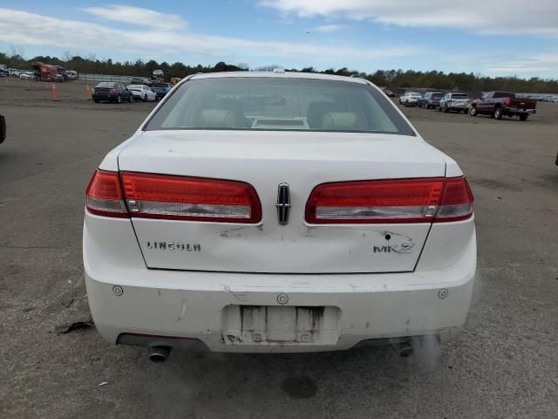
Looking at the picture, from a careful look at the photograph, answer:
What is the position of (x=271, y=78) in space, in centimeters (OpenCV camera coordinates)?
(-5, -94, 325)

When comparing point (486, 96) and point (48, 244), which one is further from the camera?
point (486, 96)

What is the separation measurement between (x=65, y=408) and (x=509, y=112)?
31.2 metres

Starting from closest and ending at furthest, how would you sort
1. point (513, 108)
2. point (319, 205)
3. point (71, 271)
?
point (319, 205)
point (71, 271)
point (513, 108)

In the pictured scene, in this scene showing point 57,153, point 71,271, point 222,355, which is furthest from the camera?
point 57,153

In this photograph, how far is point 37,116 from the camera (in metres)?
18.2

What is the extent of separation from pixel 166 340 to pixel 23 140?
438 inches

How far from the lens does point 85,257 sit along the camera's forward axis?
208 cm

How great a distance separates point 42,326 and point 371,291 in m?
2.29

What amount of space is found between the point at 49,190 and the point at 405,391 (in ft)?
19.4

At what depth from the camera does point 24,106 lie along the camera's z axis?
2352 centimetres

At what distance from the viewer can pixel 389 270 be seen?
202 cm

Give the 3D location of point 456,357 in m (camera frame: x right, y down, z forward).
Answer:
(1.09, 0.91, 2.79)

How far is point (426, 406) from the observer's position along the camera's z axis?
2.35m

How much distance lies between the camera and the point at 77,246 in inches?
174

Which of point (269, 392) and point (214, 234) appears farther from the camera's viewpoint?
point (269, 392)

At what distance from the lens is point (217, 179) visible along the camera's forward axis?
193 cm

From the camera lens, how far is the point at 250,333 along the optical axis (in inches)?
78.8

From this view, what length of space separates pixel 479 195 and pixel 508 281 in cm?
349

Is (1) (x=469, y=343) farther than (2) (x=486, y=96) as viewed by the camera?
No

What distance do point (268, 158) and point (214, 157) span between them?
23 centimetres

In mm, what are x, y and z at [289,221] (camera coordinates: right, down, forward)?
(47, 51, 1950)

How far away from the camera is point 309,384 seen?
2.52 m
